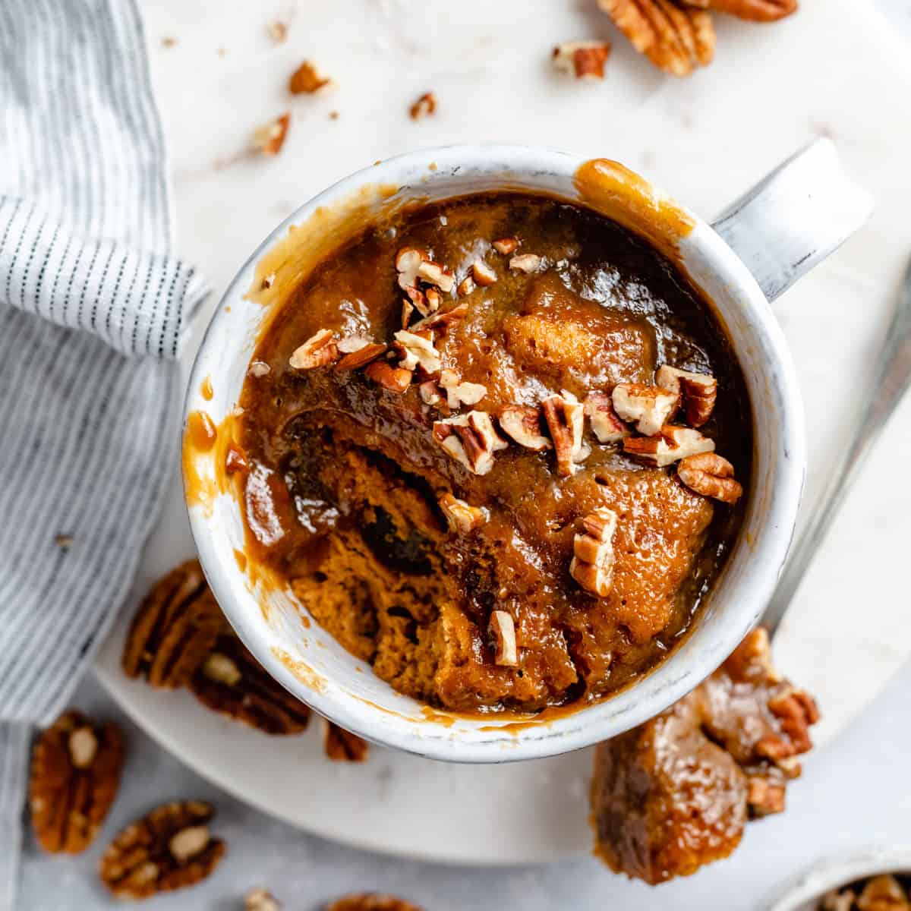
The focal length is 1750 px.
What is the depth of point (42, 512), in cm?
35.4
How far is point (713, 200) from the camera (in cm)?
33.6
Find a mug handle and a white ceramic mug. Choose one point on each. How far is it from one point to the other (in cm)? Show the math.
Mug handle: at (795, 217), depth ≈ 27.7 cm
White ceramic mug: at (759, 348), depth ≈ 27.8 cm
Difference in the image plane ≈ 2.2 cm
Depth difference = 27.8 - 27.7 = 0.1 cm
Straight-line distance = √(difference in the image plane² + depth difference²) = √(2.2² + 0.1²) = 2.2 cm
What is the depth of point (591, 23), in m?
0.337
